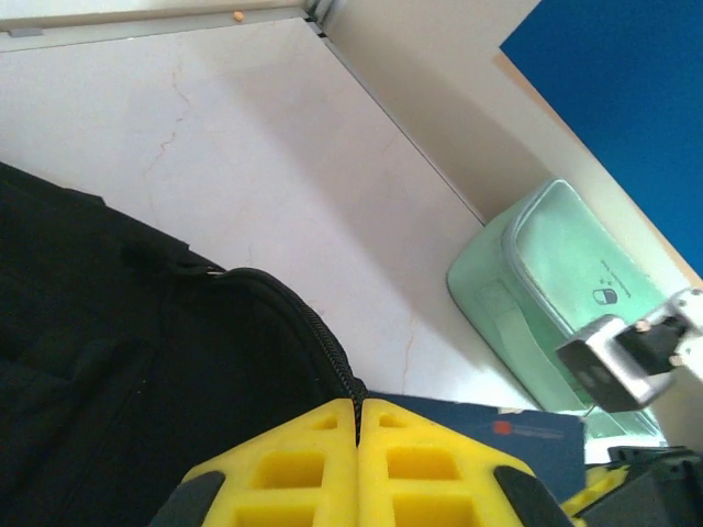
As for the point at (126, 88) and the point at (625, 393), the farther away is the point at (126, 88).
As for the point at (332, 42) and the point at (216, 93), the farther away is the point at (332, 42).
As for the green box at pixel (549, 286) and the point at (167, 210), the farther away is the green box at pixel (549, 286).
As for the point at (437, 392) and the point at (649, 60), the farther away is the point at (649, 60).
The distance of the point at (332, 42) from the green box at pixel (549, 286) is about 48.5 cm.
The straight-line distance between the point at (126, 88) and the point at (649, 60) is 52.5 cm.
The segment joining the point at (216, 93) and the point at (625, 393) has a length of 41.6 cm.
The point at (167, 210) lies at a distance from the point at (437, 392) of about 28.0 cm.
